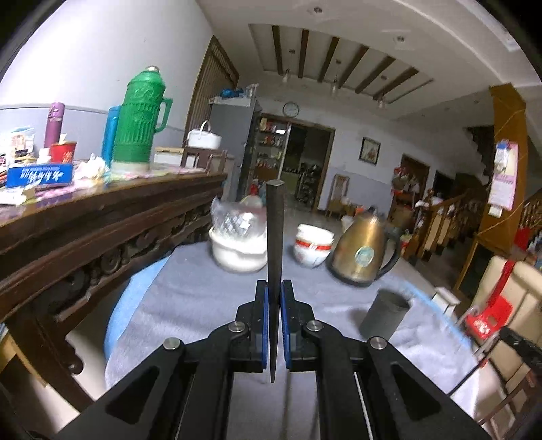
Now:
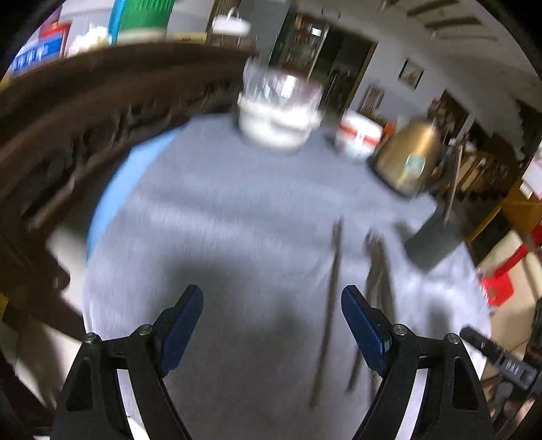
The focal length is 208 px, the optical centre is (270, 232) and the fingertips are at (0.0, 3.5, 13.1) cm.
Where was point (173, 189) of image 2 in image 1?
[168, 307]
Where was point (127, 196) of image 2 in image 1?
[134, 311]
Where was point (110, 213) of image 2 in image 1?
[122, 323]
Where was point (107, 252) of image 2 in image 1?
[124, 349]
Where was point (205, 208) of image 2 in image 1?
[193, 322]
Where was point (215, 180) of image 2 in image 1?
[198, 301]
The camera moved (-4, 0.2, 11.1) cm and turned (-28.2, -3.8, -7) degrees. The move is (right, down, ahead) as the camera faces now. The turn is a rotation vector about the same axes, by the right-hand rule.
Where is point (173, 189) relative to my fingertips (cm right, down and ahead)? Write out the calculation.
Same point in image 1: (168, 307)
Lens distortion: too large to triangulate
Depth ~ 25.3 cm
Right of the camera ~ -13.0 cm
Down from the camera ~ -5.7 cm
From the fingertips = (right, down, depth) - fingertips = (-13.0, -5.7, 25.3) - (0.0, 3.5, 13.1) = (-13.0, -9.2, 12.2) cm
Would the fingertips close on that exact spot? no
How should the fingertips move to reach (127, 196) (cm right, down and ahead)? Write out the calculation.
Same point in image 1: (134, 311)
Lens distortion: too large to triangulate
Depth ~ 22.1 cm
Right of the camera ~ -18.5 cm
Down from the camera ~ -4.6 cm
From the fingertips = (right, down, depth) - fingertips = (-18.5, -4.6, 22.1) - (0.0, 3.5, 13.1) = (-18.5, -8.1, 9.0) cm
Would the fingertips close on that exact spot? no
